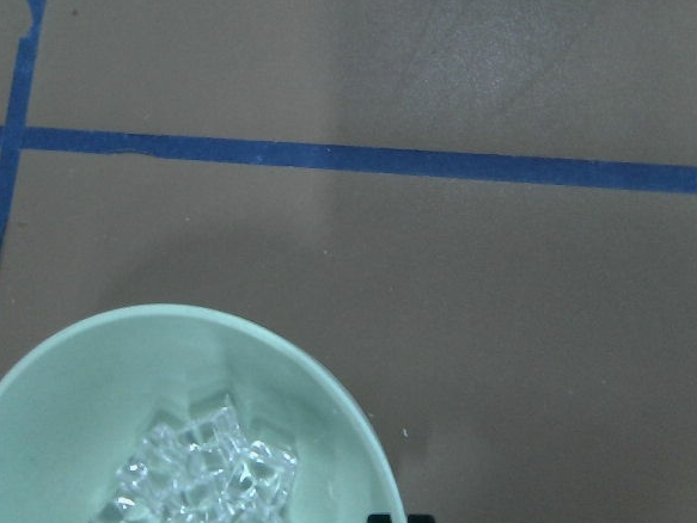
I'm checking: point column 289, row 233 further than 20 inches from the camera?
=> no
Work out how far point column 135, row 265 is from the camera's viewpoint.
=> Its depth is about 8.9 inches.
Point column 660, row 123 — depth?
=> 7.9 inches or so.
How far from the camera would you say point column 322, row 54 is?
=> That's 8.7 inches.
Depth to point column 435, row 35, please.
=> 8.4 inches, roughly.
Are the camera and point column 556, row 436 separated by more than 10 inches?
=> no
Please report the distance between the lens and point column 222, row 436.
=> The camera is 7.8 inches from point column 222, row 436.
